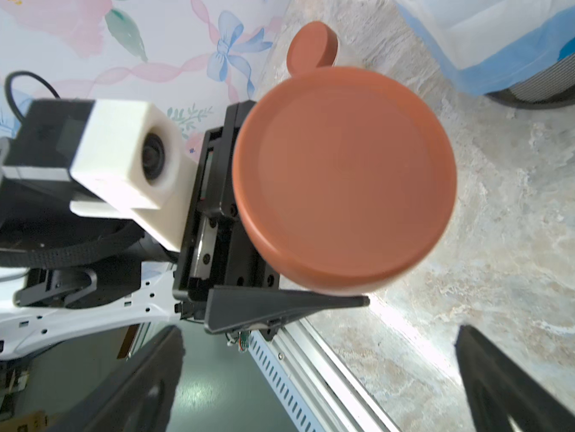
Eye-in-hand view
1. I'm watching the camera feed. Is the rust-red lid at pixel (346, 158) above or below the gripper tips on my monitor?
The rust-red lid at pixel (346, 158) appears above the gripper tips in the 2D image.
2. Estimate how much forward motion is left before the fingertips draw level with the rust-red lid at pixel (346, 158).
Around 0.026 m to go.
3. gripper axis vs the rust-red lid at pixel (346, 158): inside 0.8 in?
Nope.
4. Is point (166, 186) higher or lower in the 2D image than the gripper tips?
In the 2D image, point (166, 186) appears higher than the gripper tips.
